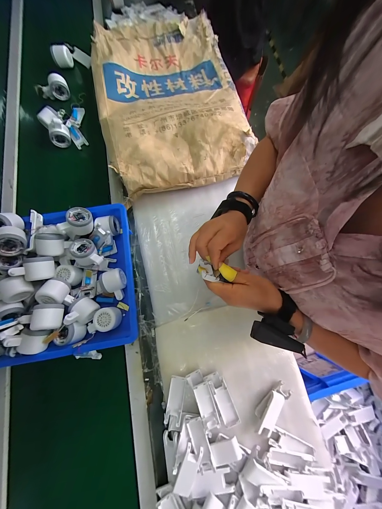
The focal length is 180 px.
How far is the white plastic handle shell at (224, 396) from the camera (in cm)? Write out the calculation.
Endpoints: (211, 373), (234, 425)
Physical span ≈ 14.1 cm
Apparent span = √((234 - 211)² + (425 - 373)²) = 57 px
Depth = focal length · physical span / apparent span = 180 · 14.1 / 57 = 44.5 cm
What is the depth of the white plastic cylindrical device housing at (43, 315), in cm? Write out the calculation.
Endpoints: (26, 317), (63, 317)
Physical span ≈ 8.7 cm
Apparent span = 63 - 26 = 37 px
Depth = focal length · physical span / apparent span = 180 · 8.7 / 37 = 42.3 cm
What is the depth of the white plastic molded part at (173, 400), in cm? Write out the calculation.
Endpoints: (178, 376), (170, 430)
Physical span ≈ 13.6 cm
Apparent span = √((178 - 170)² + (430 - 376)²) = 55 px
Depth = focal length · physical span / apparent span = 180 · 13.6 / 55 = 44.5 cm
